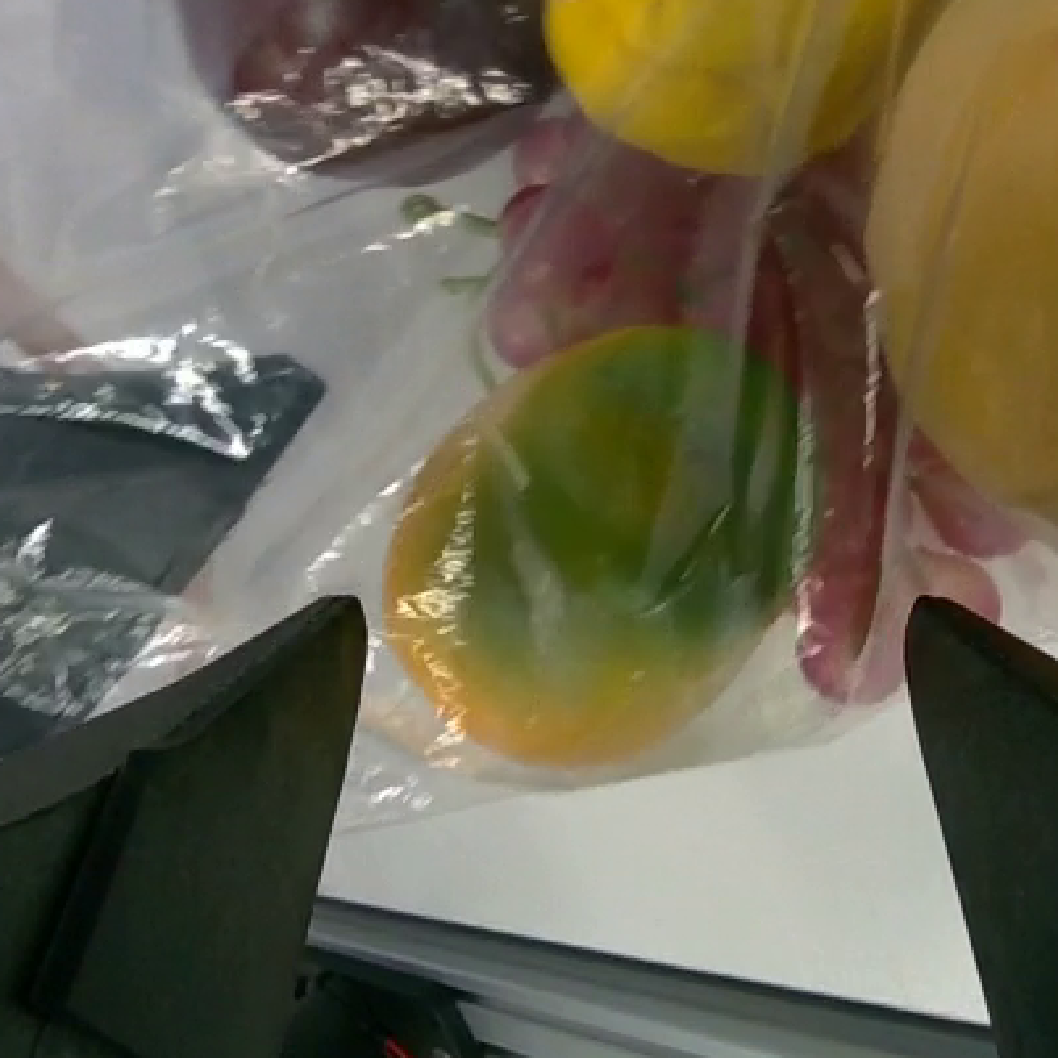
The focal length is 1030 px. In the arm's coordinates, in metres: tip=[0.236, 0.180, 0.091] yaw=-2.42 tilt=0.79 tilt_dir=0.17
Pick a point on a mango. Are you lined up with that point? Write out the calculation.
Mango: pixel (596, 543)
Where the gripper would land, going straight down: (681, 588)
Offset right in the picture ≈ -0.012 m
Offset up in the picture ≈ 0.006 m
Picture right, in the arm's axes = (cos(yaw), sin(yaw)) = (cos(-2.42), sin(-2.42)) = (-0.751, -0.661)
Picture up, in the arm's axes = (-sin(yaw), cos(yaw)) = (0.661, -0.751)
Move = offset right · picture right + offset up · picture up = -0.012 · (-0.751, -0.661) + 0.006 · (0.661, -0.751) = (0.013, 0.003) m
Target = tip + move = (0.236, 0.180) + (0.013, 0.003) = (0.249, 0.183) m
Distance to move = √(0.013² + 0.003²) = 0.013 m
Lined up (within 0.02 m)? 0.013 < 0.02, so yes
